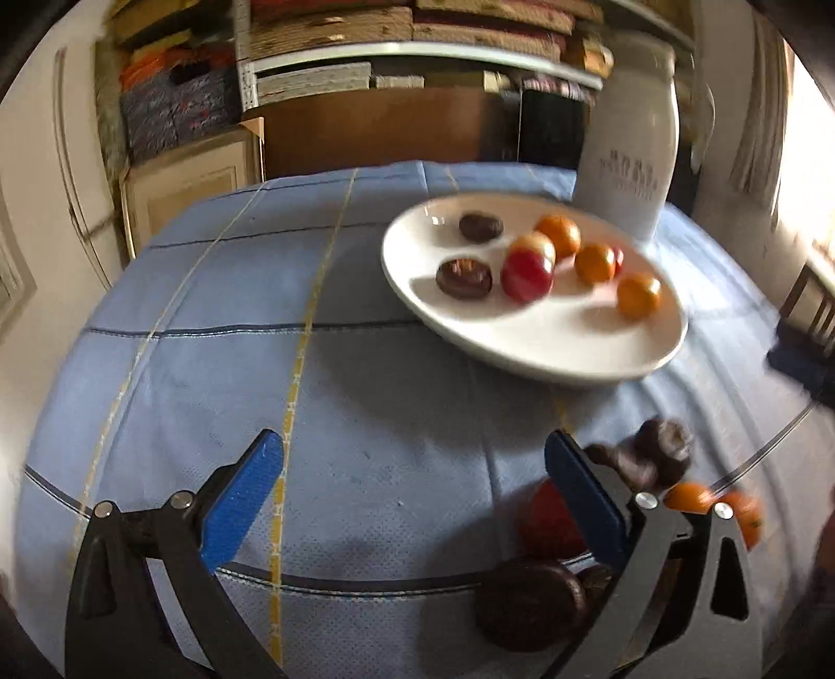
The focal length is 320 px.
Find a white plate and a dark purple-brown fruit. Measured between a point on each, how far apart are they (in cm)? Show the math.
White plate: pixel (572, 336), depth ≈ 20.9 cm
Dark purple-brown fruit: pixel (462, 277), depth ≈ 22.1 cm
Offset in the image plane ≈ 8.9 cm
Depth offset = 22.1 − 20.9 = 1.2 cm
Distance = √(offset in the image plane² + depth offset²) = √(8.9² + 1.2²) = 9.0 cm
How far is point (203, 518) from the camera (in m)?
0.058
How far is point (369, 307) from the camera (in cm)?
23.9
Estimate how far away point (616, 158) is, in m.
0.293
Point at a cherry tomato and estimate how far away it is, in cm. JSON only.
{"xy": [526, 272], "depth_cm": 21.0}
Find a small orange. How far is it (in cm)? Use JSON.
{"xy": [639, 293], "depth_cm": 20.3}
